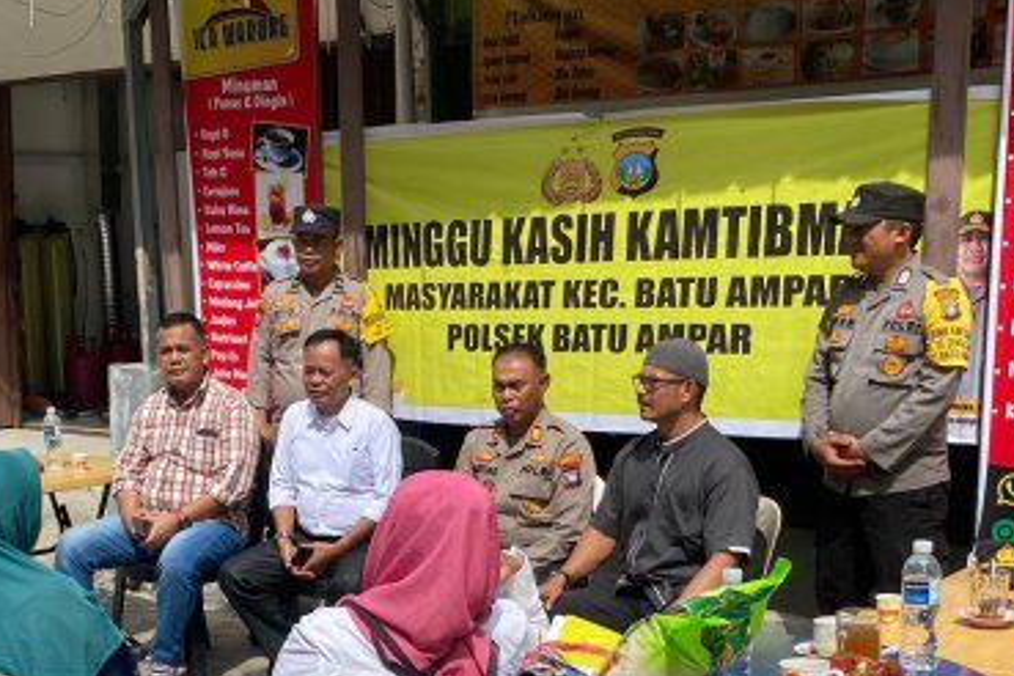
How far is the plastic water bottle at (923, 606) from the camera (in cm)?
366.2
